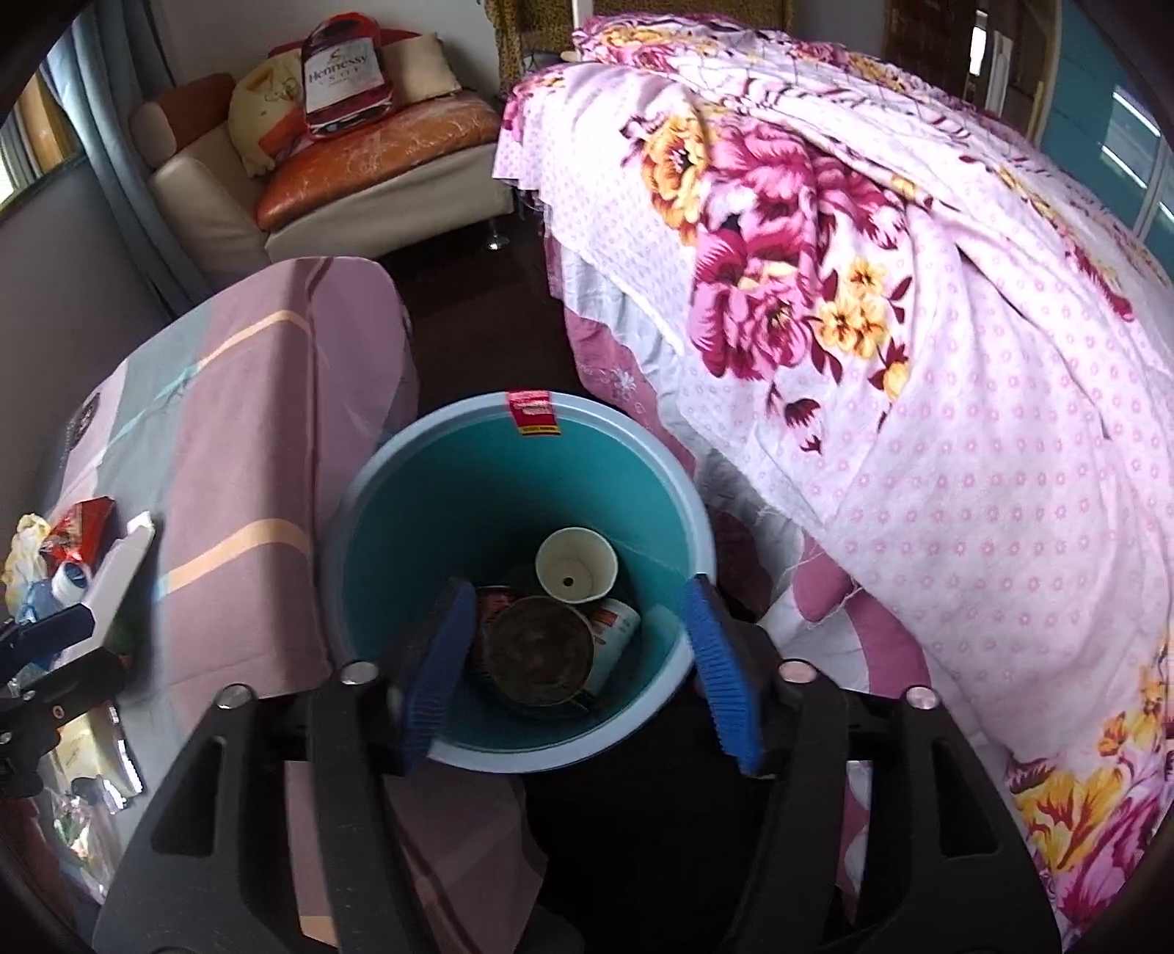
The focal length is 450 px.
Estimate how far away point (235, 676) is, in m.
0.16
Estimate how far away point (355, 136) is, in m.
0.84
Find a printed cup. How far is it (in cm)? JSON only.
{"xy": [613, 632], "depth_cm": 40.4}
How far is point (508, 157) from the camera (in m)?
0.58
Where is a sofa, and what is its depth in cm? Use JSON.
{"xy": [351, 177], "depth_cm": 78.1}
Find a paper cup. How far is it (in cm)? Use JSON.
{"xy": [575, 566], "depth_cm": 41.5}
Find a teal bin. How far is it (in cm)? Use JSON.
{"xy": [513, 470], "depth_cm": 35.1}
